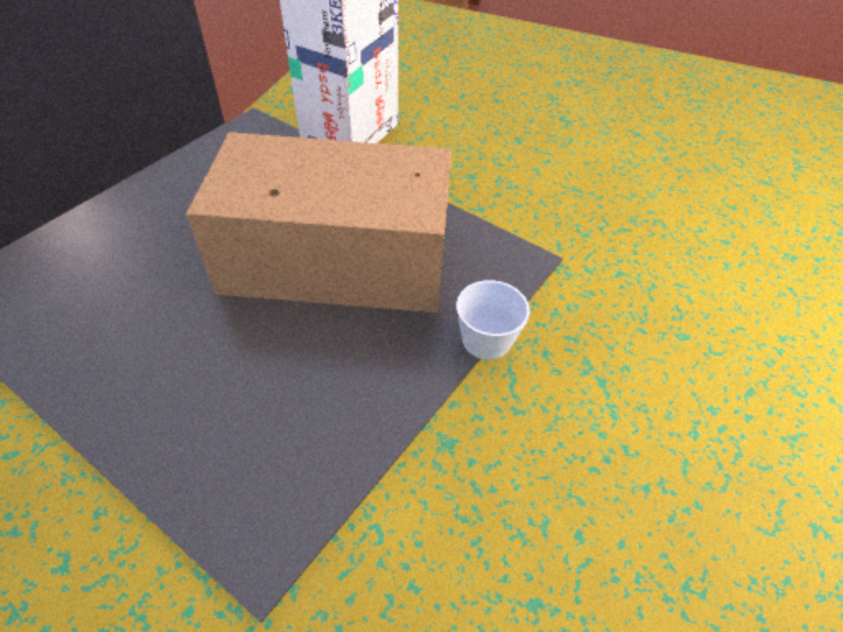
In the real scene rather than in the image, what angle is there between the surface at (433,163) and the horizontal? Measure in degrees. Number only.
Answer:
0
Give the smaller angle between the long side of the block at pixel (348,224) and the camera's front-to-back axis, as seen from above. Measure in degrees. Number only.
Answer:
87
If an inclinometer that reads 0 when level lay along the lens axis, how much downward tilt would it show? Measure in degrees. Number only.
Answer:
50
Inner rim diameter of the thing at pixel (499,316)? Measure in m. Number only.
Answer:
0.05
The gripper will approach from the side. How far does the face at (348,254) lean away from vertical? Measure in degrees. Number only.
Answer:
0
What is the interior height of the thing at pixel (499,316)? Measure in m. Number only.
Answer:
0.03
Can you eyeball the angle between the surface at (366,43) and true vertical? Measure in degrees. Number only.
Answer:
0
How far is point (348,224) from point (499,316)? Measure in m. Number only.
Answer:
0.13
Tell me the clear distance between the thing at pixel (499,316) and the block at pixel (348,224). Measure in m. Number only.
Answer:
0.02
